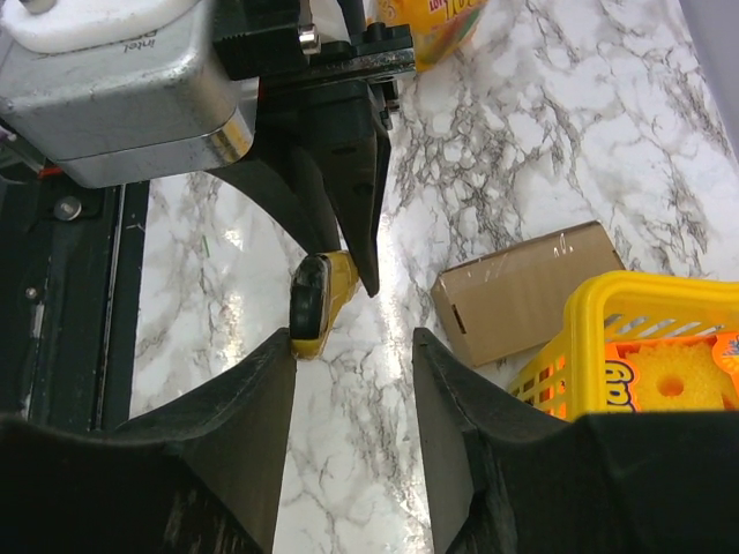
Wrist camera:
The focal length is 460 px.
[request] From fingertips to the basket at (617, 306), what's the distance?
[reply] 0.184 metres
